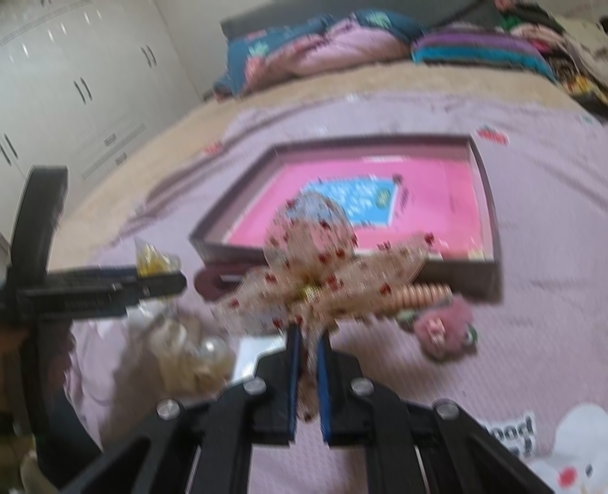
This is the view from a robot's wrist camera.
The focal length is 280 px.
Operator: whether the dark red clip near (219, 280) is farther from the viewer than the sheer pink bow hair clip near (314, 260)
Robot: yes
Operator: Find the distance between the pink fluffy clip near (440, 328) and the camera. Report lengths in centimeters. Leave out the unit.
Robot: 15.2
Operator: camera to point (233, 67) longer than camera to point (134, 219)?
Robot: yes
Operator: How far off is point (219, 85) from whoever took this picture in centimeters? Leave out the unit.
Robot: 138.4
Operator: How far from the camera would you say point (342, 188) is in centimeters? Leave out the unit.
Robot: 33.6
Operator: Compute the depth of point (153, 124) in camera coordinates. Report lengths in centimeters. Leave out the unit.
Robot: 212.1
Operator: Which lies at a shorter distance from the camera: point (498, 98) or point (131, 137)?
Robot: point (498, 98)
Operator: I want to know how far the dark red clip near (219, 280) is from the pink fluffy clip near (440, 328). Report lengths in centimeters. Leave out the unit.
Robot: 19.9
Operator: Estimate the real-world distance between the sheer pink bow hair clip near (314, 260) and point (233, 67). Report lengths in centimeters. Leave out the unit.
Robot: 146.0
